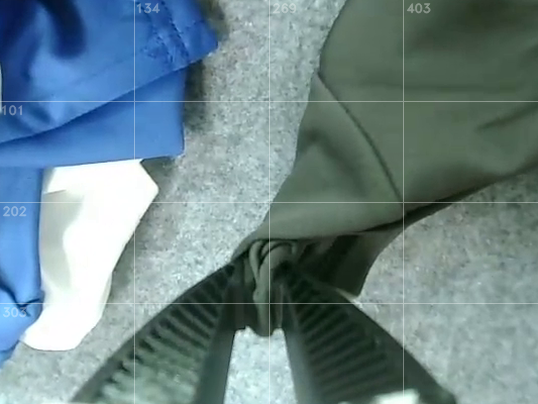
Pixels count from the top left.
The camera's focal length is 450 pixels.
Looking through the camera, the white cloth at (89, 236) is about 16cm away.
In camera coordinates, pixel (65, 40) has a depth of 14cm.
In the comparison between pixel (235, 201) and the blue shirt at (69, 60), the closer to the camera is the blue shirt at (69, 60).
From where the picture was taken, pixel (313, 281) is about 12cm away.
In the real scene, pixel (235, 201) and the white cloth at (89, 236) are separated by 5cm, point to point.
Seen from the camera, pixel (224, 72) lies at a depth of 16cm.
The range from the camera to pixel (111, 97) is 14cm.
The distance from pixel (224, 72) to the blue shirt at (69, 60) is 5cm.
